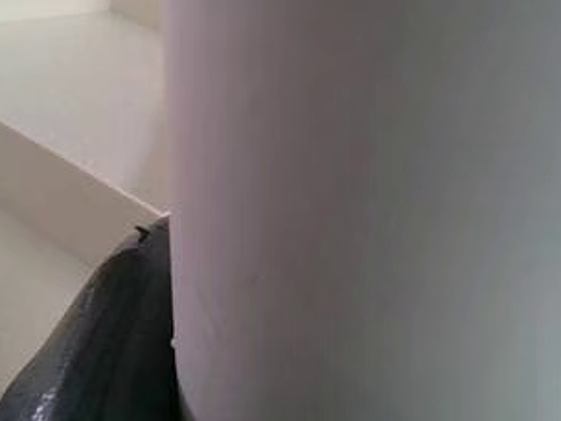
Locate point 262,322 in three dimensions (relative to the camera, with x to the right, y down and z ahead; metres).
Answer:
(-0.001, 0.008, 0.053)

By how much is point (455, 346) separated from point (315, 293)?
10 millimetres

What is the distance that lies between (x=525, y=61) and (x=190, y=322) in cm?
3.2

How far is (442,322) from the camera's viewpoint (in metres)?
0.050

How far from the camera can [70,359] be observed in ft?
0.206

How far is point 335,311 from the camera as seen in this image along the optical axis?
0.051 m

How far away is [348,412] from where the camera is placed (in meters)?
0.054

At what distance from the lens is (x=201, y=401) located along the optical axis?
0.061 metres

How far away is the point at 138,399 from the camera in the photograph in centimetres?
6.1

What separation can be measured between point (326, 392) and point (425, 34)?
0.026 metres

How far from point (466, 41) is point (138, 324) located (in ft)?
0.124

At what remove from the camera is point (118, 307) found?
0.219 ft

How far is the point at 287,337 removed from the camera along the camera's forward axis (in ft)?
0.173

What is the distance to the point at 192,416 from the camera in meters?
0.063

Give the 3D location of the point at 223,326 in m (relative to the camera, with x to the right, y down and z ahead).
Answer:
(-0.004, 0.009, 0.056)

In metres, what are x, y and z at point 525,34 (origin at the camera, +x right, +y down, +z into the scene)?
(0.014, -0.010, 0.043)
